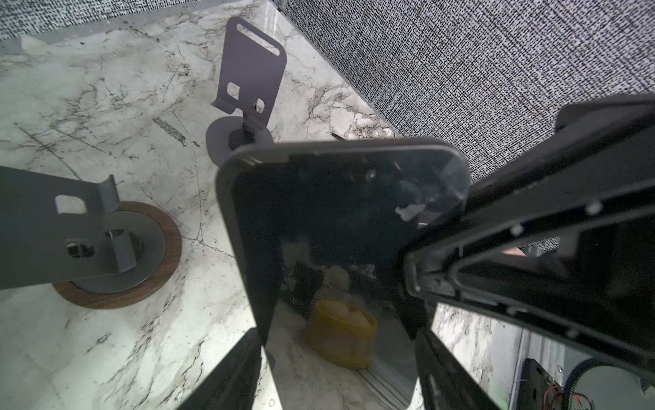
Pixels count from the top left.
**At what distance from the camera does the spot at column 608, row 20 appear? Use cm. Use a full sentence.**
The spot at column 608, row 20 appears at a camera distance of 25.6cm.

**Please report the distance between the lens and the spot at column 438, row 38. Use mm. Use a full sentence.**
From the viewpoint of this photo, the spot at column 438, row 38 is 362mm away.

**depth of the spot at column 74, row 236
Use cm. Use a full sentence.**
From the lens, the spot at column 74, row 236 is about 14.7cm away.

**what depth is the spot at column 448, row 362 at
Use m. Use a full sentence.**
The depth of the spot at column 448, row 362 is 0.073m.

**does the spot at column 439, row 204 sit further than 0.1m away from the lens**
No.

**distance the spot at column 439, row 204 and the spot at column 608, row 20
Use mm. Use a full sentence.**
The spot at column 439, row 204 and the spot at column 608, row 20 sit about 388mm from each other.

